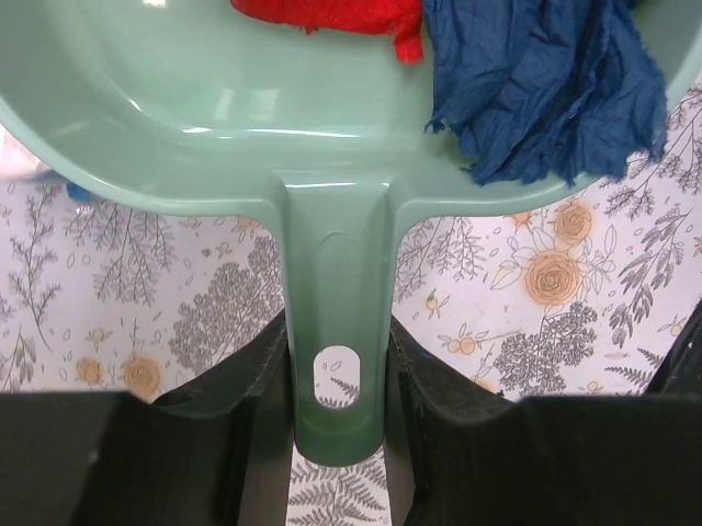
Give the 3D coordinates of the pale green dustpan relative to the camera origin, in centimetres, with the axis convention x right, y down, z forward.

[-4.7, -4.4, 11.9]

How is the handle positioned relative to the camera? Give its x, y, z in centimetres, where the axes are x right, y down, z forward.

[-0.1, -0.3, 10.2]

